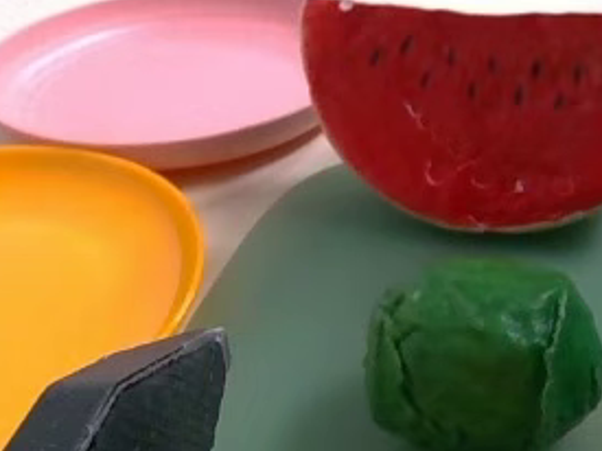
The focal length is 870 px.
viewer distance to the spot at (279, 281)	31 centimeters
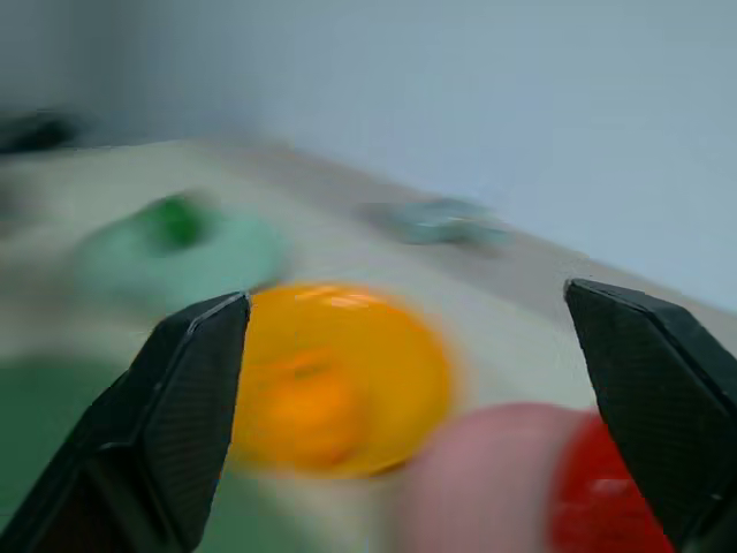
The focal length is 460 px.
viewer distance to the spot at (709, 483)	6 centimeters
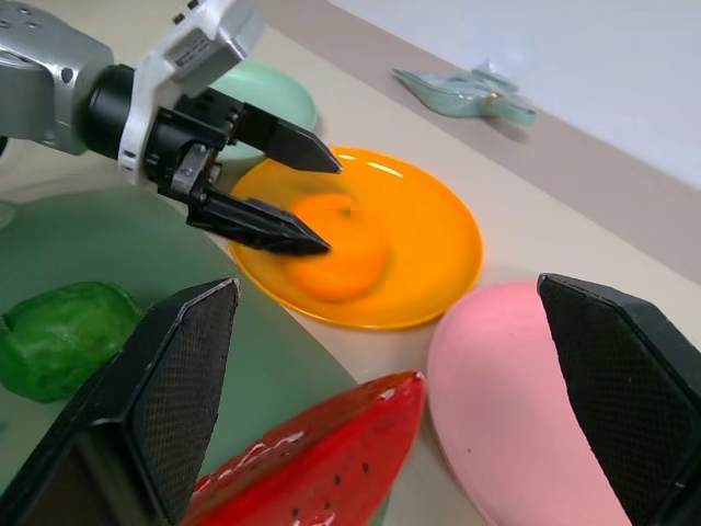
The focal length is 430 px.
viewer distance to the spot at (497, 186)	44 centimeters
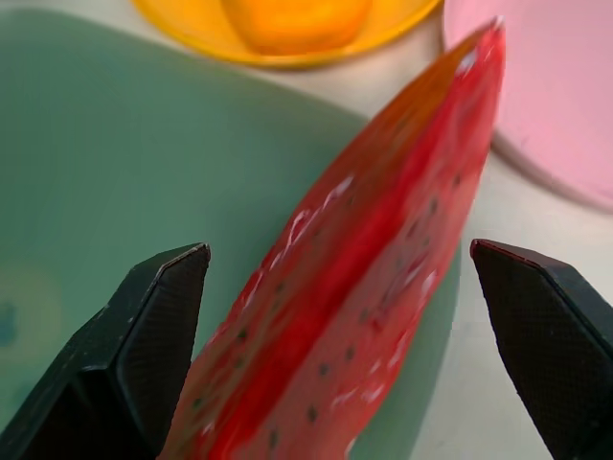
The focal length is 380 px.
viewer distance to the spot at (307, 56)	19 centimeters
